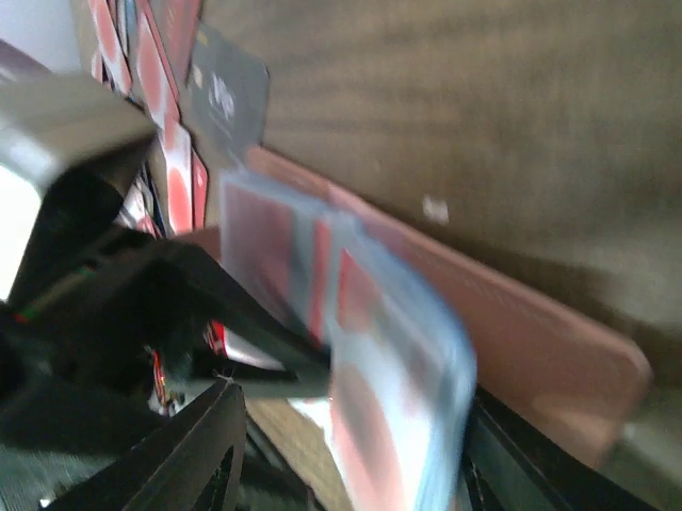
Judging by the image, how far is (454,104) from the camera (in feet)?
0.317

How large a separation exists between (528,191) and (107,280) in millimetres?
126

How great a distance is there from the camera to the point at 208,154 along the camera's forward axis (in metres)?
0.233

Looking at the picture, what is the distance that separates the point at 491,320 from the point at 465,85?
54mm

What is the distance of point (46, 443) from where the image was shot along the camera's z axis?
0.091 metres

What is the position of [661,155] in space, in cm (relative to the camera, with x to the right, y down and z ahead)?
(5.2, -1.6, 6.7)

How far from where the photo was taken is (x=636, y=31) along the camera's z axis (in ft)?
0.217

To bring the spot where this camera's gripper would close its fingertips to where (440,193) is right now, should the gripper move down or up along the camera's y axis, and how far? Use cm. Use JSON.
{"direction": "up", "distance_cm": 5.0}

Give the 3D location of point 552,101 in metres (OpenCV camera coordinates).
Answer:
(0.041, -0.029, 0.078)

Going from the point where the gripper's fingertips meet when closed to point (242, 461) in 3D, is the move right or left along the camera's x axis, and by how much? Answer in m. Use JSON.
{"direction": "left", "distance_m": 0.025}

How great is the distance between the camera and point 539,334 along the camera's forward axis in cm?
8.7

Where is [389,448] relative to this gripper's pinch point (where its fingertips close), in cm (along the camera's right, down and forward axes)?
(1.2, 1.8, 1.8)

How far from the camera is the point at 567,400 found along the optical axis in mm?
85

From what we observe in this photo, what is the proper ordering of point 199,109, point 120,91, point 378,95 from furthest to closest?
point 120,91, point 199,109, point 378,95

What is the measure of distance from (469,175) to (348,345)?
0.066 m

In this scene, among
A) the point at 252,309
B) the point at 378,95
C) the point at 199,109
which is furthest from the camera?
the point at 199,109

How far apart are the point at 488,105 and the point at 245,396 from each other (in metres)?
0.136

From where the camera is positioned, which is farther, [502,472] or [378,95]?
[378,95]

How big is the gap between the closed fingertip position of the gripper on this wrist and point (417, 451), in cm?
2.2

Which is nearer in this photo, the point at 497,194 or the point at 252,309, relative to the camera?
the point at 497,194

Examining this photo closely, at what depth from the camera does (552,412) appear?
8.8cm

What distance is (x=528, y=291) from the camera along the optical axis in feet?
0.293

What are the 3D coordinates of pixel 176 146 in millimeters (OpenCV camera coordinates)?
(-108, -72, 275)

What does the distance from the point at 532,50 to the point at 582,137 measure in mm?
20

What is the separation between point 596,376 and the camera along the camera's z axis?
0.261 feet

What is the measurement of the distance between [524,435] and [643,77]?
61 mm

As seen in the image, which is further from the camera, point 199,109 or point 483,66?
point 199,109
